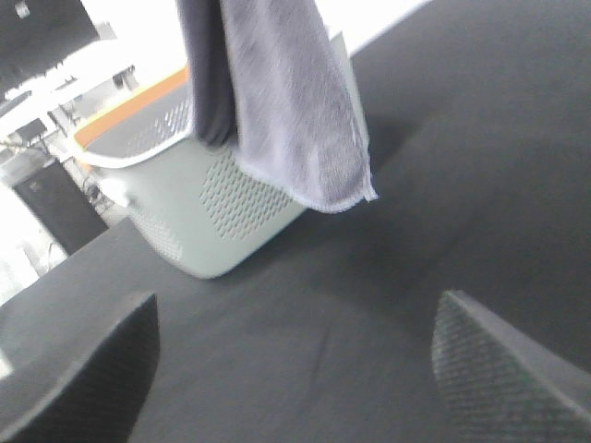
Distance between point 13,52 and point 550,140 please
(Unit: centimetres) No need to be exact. 181 centimeters
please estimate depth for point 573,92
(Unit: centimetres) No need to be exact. 63 centimeters
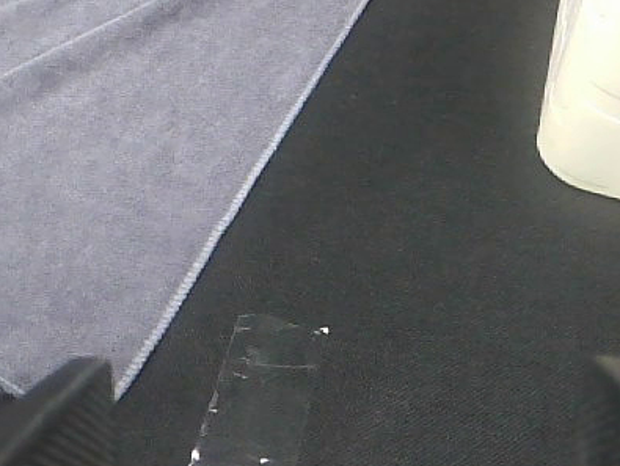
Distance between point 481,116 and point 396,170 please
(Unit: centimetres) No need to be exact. 7 centimeters
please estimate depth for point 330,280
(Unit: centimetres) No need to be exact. 38 centimeters
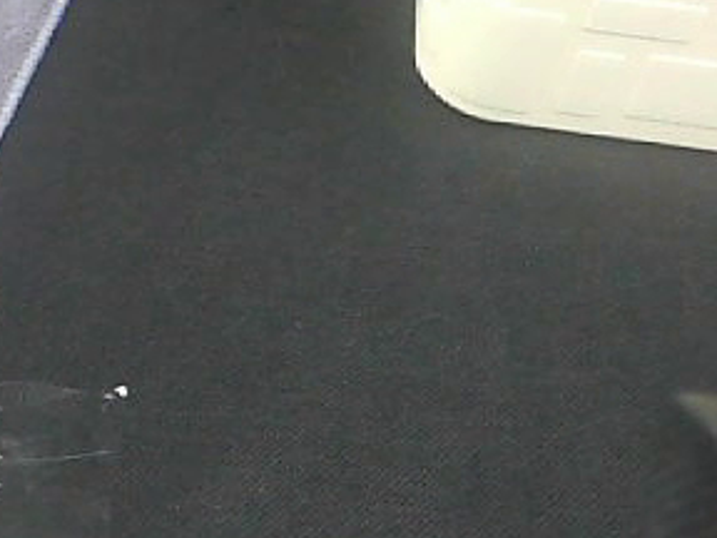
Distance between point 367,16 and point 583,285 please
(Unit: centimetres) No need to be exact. 14 centimeters
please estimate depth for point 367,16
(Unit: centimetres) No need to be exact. 47 centimeters
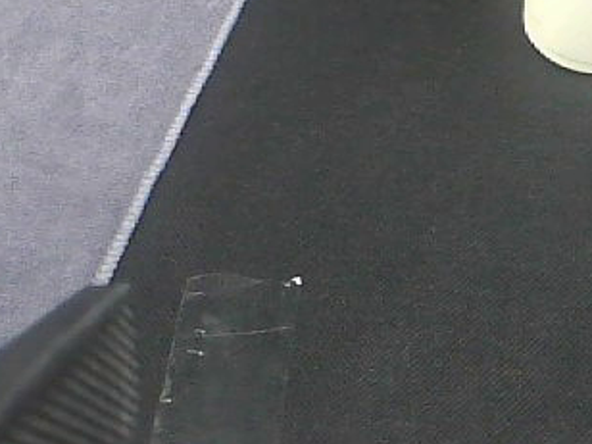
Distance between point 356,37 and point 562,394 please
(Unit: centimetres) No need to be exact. 19 centimeters
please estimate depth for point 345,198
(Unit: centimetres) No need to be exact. 39 centimeters
